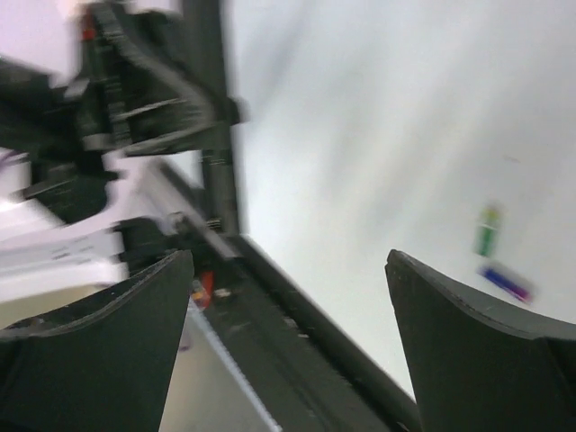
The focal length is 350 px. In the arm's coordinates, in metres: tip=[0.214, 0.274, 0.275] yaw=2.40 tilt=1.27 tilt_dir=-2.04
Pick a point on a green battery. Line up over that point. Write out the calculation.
Green battery: pixel (489, 229)
Spot straight below the gripper: (466, 289)
Gap right in the picture ≈ 0.028 m
Gap up in the picture ≈ 0.054 m
Picture right, in the arm's axes = (cos(yaw), sin(yaw)) = (cos(2.40), sin(2.40)) = (-0.737, 0.675)
Picture up, in the arm's axes = (-sin(yaw), cos(yaw)) = (-0.675, -0.737)
Move = gap right * picture right + gap up * picture up = 0.028 * (-0.737, 0.675) + 0.054 * (-0.675, -0.737) = (-0.057, -0.021) m
Goal = tip + move = (0.214, 0.274) + (-0.057, -0.021) = (0.157, 0.253) m
Length of the move = sqrt((-0.057)^2 + (-0.021)^2) = 0.061 m
Lined up before the move (within 0.02 m)? 0.061 >= 0.02, so no
